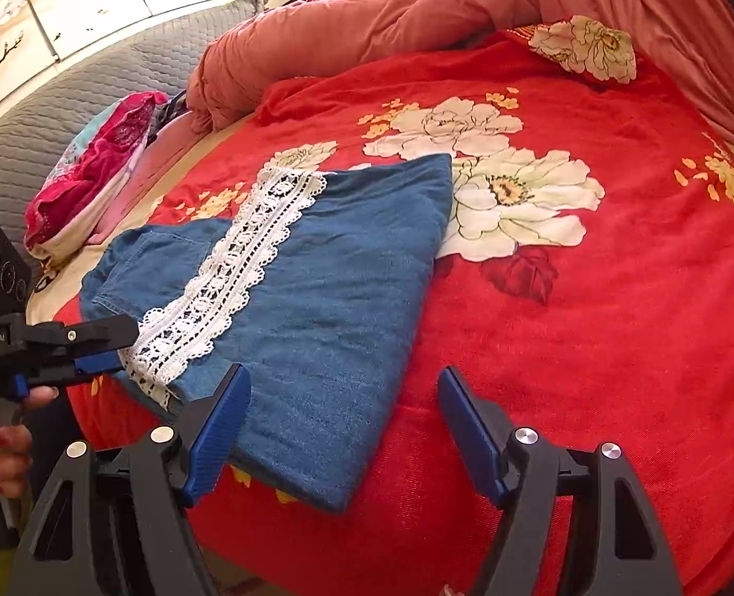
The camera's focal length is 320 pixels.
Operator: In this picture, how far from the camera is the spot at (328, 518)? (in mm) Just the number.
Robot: 105
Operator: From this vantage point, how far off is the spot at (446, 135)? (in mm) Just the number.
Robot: 294
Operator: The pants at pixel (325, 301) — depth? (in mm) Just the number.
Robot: 164
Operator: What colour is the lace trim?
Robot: The lace trim is white.
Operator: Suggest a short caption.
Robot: Folded denim garment on a bed
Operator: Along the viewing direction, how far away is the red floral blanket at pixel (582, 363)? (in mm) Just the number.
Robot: 112
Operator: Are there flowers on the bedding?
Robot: Yes, large printed ones
